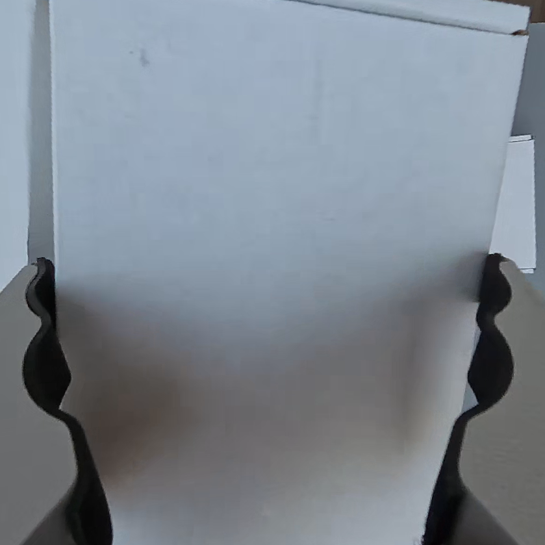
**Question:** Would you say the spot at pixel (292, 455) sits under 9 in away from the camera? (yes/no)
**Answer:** Yes

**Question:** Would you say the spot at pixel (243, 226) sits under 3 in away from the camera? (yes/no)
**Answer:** No

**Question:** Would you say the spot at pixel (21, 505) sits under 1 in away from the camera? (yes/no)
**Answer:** No

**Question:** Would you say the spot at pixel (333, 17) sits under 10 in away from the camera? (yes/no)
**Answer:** Yes

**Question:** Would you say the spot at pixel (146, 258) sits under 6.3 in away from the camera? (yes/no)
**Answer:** Yes

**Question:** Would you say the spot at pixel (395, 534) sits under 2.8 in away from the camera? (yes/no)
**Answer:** No

